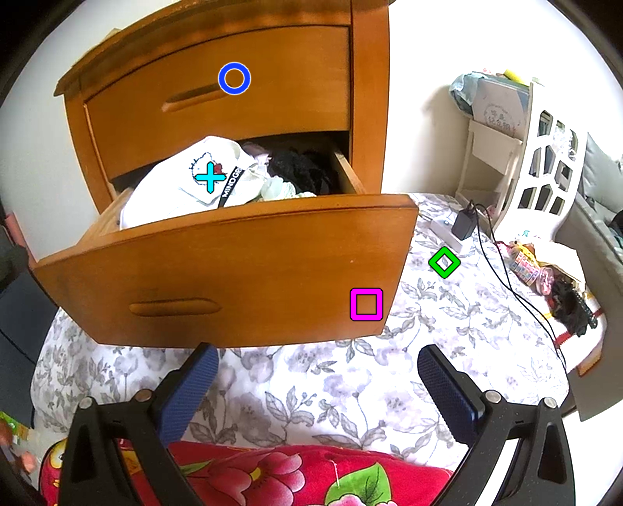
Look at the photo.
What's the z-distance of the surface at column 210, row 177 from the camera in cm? It's roughly 22.7 centimetres from the lens.
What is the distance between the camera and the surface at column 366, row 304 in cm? 19.0 centimetres, roughly.
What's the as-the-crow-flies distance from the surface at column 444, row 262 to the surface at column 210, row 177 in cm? I get 47.1 centimetres.
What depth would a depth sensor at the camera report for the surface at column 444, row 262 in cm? That's 46.7 centimetres.
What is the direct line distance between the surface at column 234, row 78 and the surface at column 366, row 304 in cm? It comes to 29.0 centimetres.
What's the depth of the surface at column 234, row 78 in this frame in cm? Roughly 19.8 centimetres.
